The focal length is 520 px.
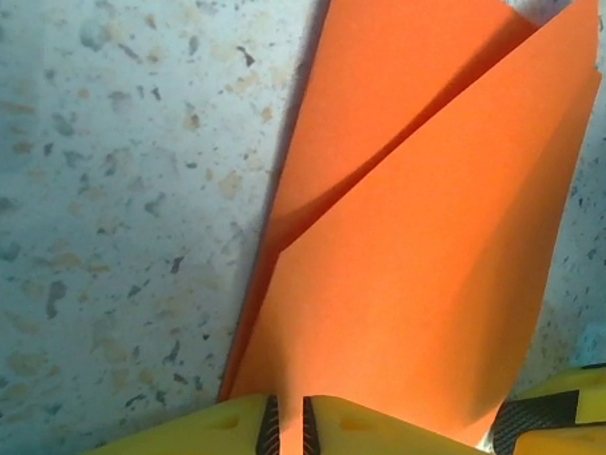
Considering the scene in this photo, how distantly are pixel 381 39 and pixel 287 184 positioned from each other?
30 millimetres

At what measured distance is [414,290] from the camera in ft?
0.352

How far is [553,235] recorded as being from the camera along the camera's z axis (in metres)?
0.137

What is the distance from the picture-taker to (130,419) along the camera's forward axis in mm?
78

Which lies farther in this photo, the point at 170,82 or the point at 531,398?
the point at 531,398

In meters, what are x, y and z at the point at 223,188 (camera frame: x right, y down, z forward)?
(-0.012, -0.006, 0.079)

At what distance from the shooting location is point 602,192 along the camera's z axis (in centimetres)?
15.3

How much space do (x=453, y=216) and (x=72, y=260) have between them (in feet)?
0.244

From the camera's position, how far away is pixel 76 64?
63 millimetres

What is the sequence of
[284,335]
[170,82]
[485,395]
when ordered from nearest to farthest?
[170,82]
[284,335]
[485,395]

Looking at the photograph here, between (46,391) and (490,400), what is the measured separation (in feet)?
0.366

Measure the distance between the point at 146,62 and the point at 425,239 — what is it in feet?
0.209

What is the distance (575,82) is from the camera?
0.408ft

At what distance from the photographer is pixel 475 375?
130 mm

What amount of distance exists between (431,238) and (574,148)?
2.14 inches

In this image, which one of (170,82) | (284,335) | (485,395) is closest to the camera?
(170,82)

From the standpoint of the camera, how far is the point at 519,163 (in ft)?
0.389

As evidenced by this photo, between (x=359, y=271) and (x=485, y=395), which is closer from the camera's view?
(x=359, y=271)

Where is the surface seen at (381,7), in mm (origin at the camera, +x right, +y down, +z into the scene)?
(13, -37, 87)

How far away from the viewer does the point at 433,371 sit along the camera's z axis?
119 mm

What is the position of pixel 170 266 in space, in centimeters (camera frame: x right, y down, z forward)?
(-2.0, 0.6, 7.6)

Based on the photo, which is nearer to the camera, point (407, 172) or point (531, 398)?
point (407, 172)
